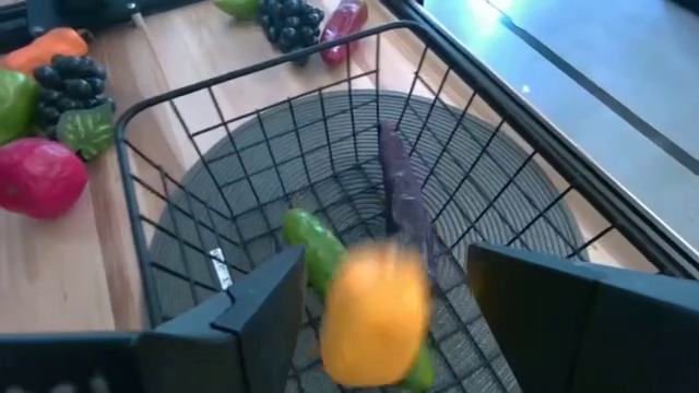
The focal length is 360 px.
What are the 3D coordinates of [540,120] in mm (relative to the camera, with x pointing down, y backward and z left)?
(-80, -365, -192)

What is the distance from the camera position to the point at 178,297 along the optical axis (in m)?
0.28

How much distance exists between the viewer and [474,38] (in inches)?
73.30

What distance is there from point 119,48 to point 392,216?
0.41m

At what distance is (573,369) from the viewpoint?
6.3 cm

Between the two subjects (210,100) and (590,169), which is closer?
(590,169)

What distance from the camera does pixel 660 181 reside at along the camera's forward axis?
1.38 meters

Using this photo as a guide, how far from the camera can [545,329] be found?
0.07m

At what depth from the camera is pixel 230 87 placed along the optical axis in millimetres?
405

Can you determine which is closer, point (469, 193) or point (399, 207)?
point (399, 207)

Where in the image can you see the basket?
[164,207]

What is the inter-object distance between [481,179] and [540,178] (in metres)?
0.06

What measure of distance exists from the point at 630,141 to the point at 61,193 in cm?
186.6

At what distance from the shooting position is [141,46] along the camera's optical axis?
443mm

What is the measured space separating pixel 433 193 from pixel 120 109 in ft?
1.15

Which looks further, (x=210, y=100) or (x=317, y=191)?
(x=210, y=100)

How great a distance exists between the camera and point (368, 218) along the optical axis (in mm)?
321

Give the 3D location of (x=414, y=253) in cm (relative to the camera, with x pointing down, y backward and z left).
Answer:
(4.3, -26.6, -4.5)
